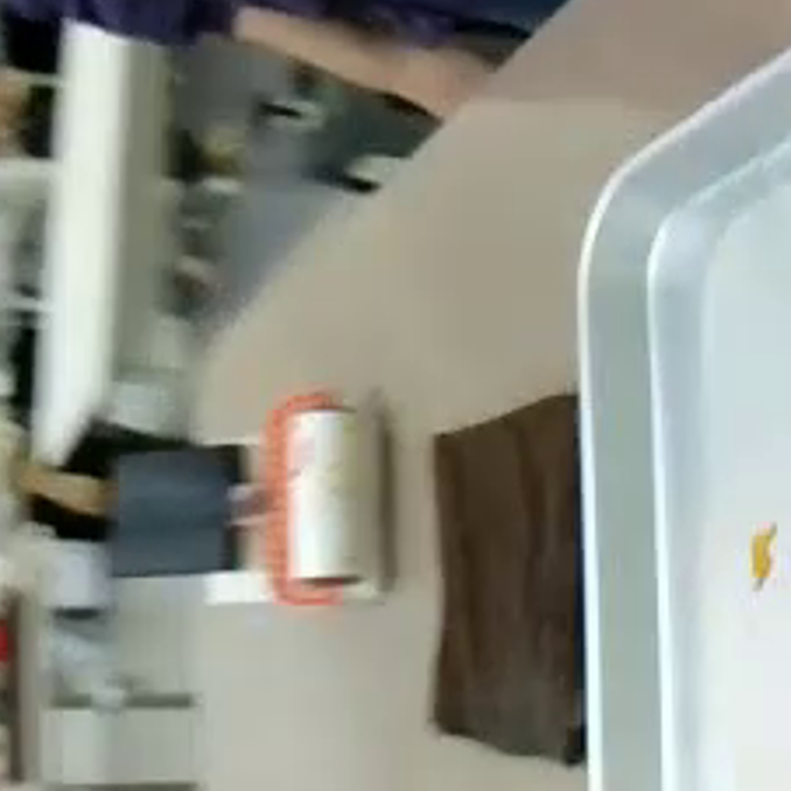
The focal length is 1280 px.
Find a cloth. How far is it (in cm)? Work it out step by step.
Location: (505, 481)
Edge pixels: (507, 418), (507, 750)
Apparent size = 750 - 418 = 332 px
Actual size ≈ 16.4 cm
Distance = focal length · actual size / apparent size = 1280 · 16.4 / 332 = 63.2 cm
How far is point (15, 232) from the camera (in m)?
4.28
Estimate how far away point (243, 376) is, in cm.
110.4
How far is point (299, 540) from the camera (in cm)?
76.4
